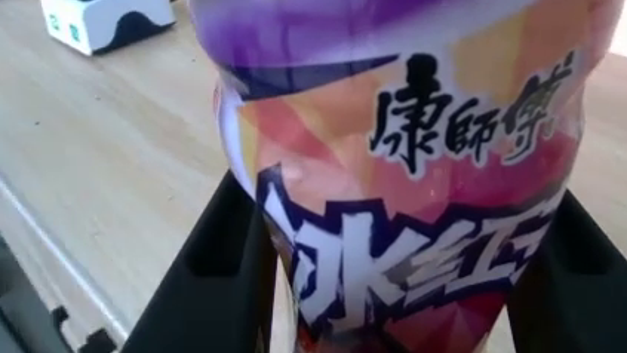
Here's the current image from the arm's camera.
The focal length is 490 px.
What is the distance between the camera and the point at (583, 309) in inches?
That's 2.8 inches.

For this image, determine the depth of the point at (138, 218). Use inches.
It's roughly 13.0 inches from the lens.

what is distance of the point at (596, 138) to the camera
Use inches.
That's 14.8 inches.

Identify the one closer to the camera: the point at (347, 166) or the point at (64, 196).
It's the point at (347, 166).

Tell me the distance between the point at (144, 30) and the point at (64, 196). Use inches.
It's about 10.5 inches.

